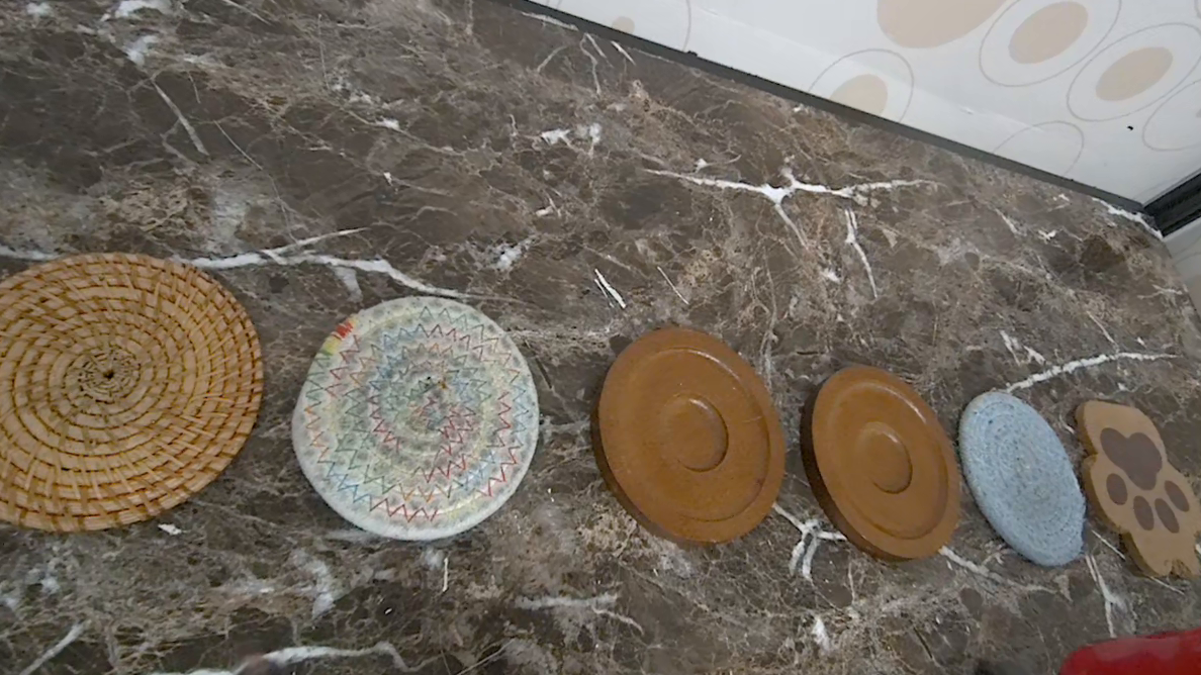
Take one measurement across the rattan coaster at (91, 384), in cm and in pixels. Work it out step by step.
Physical size ≈ 10.5 cm
Edge pixels: (80, 256), (99, 529)
Size in pixels = √((99 - 80)² + (529 - 256)²) = 274 px
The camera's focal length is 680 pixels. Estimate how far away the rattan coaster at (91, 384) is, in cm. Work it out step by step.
Depth = focal length · physical size / size in pixels = 680 · 10.5 / 274 = 26.1 cm
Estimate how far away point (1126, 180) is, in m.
0.72
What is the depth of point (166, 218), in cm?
30.2
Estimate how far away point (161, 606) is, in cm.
24.4
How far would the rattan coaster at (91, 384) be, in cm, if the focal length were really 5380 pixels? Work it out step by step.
Depth = focal length · physical size / size in pixels = 5380 · 10.5 / 274 = 206.2 cm
